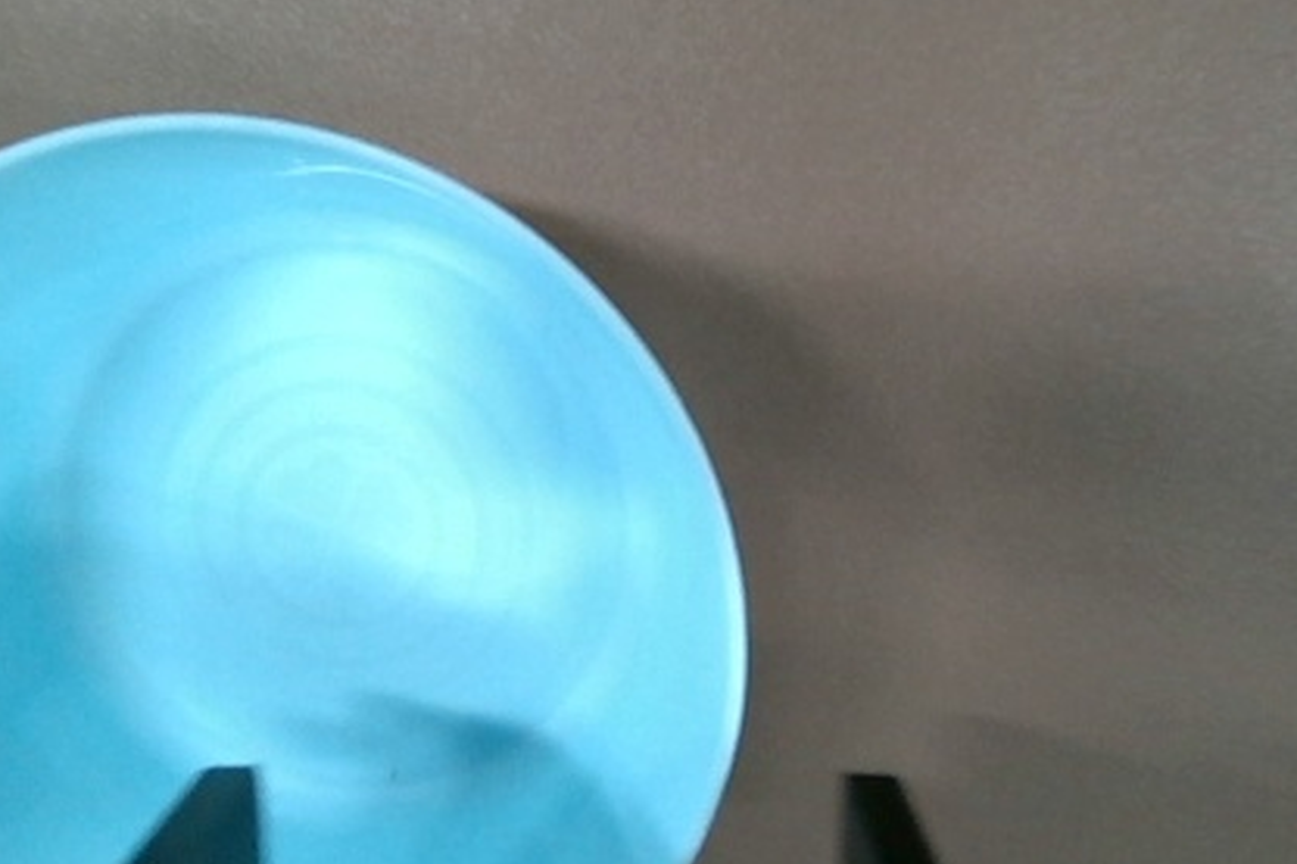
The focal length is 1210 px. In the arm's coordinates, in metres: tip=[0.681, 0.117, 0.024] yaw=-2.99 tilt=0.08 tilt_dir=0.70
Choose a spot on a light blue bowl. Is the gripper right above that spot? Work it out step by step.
Light blue bowl: pixel (201, 438)
Where the gripper would land: (561, 818)
Error right in the picture ≈ -0.052 m
Error up in the picture ≈ 0.050 m
Picture right, in the arm's axes = (cos(yaw), sin(yaw)) = (cos(-2.99), sin(-2.99)) = (-0.989, -0.151)
Picture up, in the arm's axes = (-sin(yaw), cos(yaw)) = (0.151, -0.989)
Move = error right × picture right + error up × picture up = -0.052 × (-0.989, -0.151) + 0.050 × (0.151, -0.989) = (0.059, -0.042) m
Goal = tip + move = (0.681, 0.117) + (0.059, -0.042) = (0.740, 0.075) m
Distance to move = √(0.059² + (-0.042)²) = 0.072 m
Lined up (within 0.02 m)? 0.072 ≥ 0.02, so no
